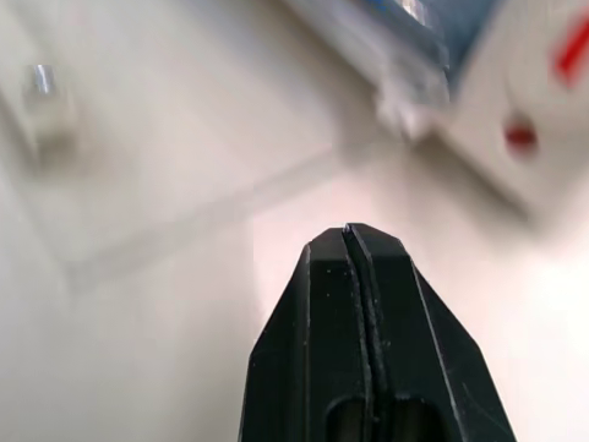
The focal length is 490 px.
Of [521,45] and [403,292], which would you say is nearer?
[403,292]

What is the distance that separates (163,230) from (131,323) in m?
0.036

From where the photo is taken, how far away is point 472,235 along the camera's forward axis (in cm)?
18.5

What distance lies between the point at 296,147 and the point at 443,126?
0.203 ft

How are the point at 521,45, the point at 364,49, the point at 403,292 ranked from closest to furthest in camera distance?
the point at 403,292
the point at 521,45
the point at 364,49

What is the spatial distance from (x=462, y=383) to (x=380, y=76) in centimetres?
15.6

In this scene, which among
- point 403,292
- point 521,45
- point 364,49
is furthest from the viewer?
point 364,49

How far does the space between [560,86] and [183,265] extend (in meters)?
0.133

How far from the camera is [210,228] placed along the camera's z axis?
176mm

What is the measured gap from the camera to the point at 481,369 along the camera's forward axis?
0.205ft

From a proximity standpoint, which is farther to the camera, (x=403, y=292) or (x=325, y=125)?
(x=325, y=125)

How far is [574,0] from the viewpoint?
0.129 metres

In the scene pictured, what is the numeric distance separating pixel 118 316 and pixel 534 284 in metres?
0.144

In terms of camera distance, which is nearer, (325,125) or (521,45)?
(521,45)

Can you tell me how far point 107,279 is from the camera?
158 mm

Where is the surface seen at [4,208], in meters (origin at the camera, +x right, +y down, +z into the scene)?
(-0.098, -0.004, 0.169)

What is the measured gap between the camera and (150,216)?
0.175m

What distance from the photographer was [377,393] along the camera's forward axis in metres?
0.059

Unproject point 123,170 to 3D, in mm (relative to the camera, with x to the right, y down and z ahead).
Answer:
(-64, -19, 185)

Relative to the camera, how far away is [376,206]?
19.1 centimetres

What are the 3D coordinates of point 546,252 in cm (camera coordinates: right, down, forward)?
(9.9, 1.3, 18.4)

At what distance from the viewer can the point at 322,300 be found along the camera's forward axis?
0.068m

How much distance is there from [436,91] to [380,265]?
5.14 inches
